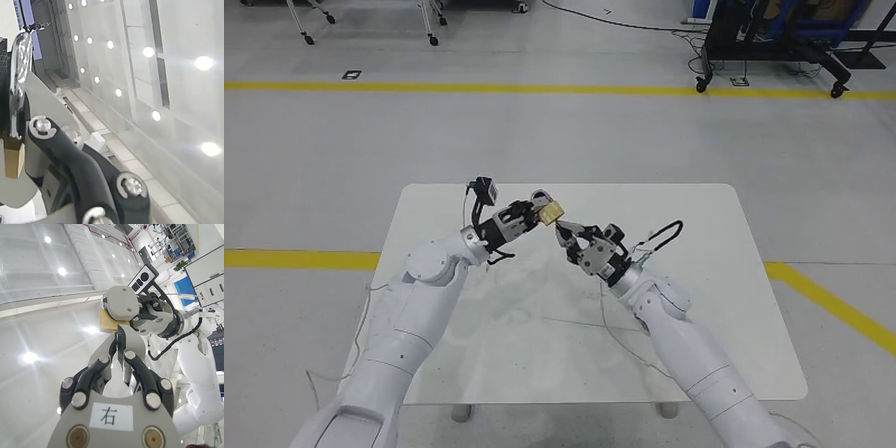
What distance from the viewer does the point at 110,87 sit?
27.835 ft

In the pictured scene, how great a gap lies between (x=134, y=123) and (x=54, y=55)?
11.144ft

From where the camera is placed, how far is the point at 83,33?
8488mm

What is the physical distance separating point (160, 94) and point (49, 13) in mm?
4301

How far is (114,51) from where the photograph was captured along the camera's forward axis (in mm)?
7819

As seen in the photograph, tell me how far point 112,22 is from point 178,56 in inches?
85.89

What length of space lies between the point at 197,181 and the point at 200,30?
341.3 cm

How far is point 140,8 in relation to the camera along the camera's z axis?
6.586 m

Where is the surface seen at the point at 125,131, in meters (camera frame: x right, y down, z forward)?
(0.375, 0.552, 8.324)

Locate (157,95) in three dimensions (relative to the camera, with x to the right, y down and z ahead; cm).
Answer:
(111.4, -45.1, 711.6)

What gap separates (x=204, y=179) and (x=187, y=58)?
8.921ft

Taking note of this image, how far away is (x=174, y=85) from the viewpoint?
6.649 metres

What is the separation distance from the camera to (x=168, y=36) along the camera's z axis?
6.343 meters

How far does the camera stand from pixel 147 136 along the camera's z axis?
777.2cm

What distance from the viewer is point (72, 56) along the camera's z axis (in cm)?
891.0

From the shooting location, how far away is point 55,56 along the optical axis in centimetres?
864.0

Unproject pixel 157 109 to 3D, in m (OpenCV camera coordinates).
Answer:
(1.117, -0.088, 7.256)
